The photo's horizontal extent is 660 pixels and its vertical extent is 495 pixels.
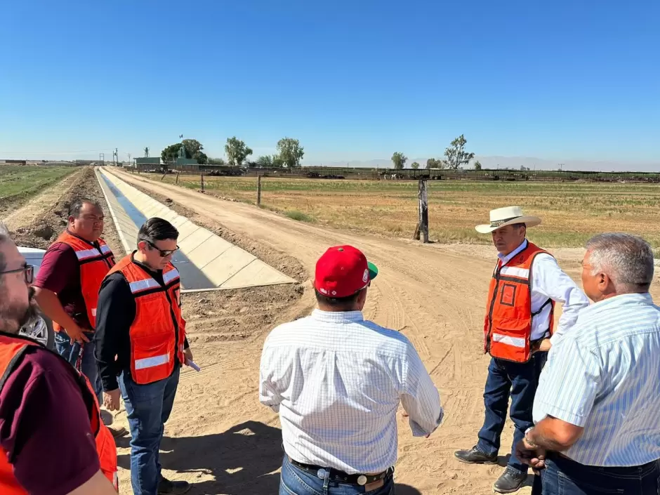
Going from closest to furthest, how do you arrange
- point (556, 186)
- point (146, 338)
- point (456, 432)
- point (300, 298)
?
point (146, 338) → point (456, 432) → point (300, 298) → point (556, 186)

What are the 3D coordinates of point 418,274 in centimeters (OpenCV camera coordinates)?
(213, 65, 1083)

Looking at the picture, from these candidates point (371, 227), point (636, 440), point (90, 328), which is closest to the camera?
point (636, 440)

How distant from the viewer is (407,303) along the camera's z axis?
28.2 ft

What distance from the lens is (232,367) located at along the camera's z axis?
598 centimetres

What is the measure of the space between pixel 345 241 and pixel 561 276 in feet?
38.8

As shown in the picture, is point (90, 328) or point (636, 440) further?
point (90, 328)

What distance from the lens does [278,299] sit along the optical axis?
8.95m

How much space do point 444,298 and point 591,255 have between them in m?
7.00

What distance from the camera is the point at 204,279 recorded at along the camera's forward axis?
41.1 ft

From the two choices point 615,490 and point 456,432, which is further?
point 456,432

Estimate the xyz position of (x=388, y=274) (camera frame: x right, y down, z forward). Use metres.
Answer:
(1.38, 0.65, 10.57)

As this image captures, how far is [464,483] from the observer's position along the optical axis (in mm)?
3803

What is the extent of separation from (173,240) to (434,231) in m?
16.0

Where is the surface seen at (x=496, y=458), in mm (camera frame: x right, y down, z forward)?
(1504, 1914, 4055)

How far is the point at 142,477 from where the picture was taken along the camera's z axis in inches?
123

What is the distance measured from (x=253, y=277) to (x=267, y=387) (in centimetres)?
858

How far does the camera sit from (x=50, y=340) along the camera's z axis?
4.01 meters

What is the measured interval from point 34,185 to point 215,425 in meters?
48.5

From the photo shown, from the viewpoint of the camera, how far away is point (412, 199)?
131 feet

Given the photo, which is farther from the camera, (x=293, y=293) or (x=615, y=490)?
(x=293, y=293)

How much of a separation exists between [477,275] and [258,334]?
6.04 metres

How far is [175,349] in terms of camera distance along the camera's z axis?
132 inches
